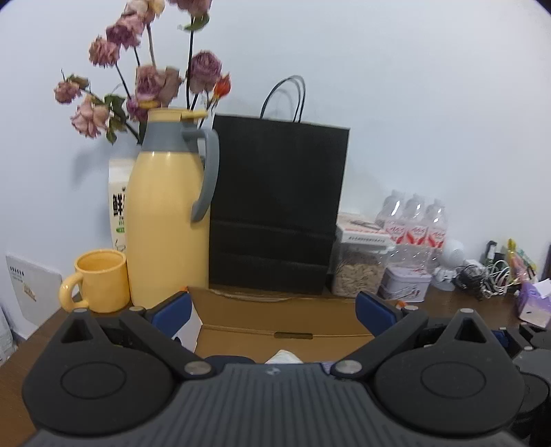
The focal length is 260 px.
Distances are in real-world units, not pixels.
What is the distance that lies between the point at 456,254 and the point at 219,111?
67.7 centimetres

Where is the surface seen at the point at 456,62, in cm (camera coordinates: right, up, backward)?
(50.6, 46.6, -46.3)

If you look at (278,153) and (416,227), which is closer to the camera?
(278,153)

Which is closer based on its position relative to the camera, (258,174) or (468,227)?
(258,174)

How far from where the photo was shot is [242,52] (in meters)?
0.487

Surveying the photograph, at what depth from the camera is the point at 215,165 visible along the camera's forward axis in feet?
1.018

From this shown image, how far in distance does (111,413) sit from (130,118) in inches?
19.85

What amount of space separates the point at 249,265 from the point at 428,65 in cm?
67.3

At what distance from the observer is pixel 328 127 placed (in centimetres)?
42.5

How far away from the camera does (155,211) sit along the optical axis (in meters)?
0.321

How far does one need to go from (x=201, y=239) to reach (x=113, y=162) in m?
0.239

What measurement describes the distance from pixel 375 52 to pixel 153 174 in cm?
56.3

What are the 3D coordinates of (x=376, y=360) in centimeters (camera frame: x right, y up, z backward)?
(2.9, -3.7, -6.2)

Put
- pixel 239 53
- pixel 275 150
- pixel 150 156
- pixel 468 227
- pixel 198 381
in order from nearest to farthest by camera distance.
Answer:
pixel 198 381
pixel 150 156
pixel 275 150
pixel 239 53
pixel 468 227

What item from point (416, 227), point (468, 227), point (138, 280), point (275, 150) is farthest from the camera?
point (468, 227)

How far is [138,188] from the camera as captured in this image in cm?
31.8

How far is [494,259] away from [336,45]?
2.449 feet

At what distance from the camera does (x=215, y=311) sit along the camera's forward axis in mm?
351

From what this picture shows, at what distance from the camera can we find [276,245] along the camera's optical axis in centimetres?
48.9

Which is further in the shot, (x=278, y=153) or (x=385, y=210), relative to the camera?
(x=385, y=210)

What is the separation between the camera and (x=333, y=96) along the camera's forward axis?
0.516 m

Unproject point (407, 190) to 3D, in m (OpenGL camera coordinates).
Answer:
(0.328, 0.098, -0.571)

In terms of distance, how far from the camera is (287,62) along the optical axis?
0.494 meters
